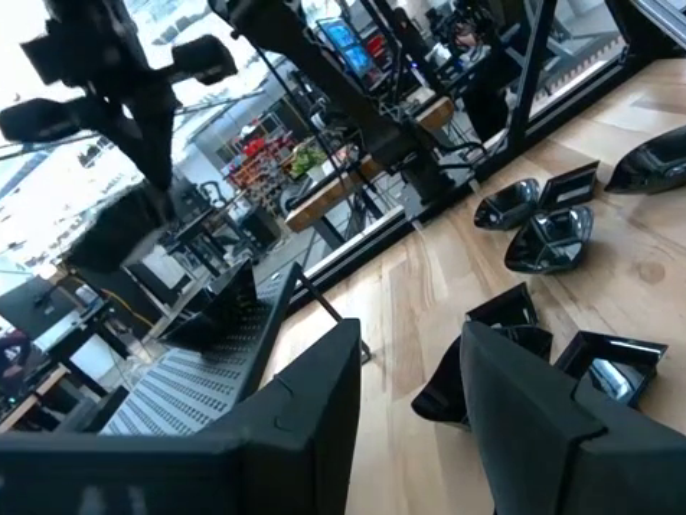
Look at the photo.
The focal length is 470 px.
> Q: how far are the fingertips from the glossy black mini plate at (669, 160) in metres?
0.397m
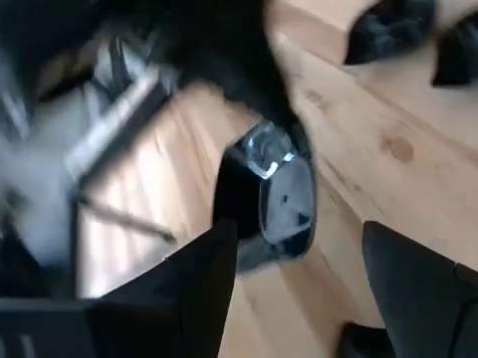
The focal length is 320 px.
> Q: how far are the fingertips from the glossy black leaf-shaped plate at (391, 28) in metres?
0.298m
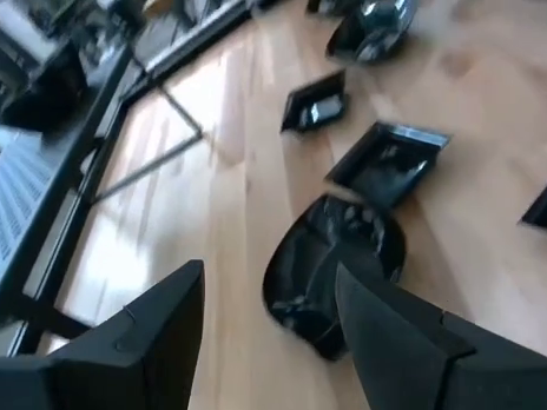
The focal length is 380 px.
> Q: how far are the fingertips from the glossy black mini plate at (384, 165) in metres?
0.192m
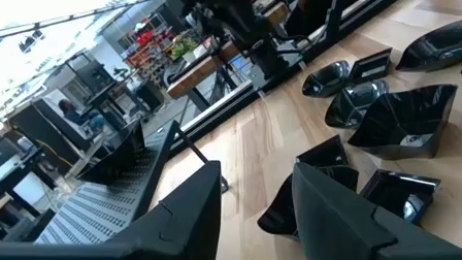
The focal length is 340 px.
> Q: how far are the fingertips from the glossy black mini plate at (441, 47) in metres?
0.397m
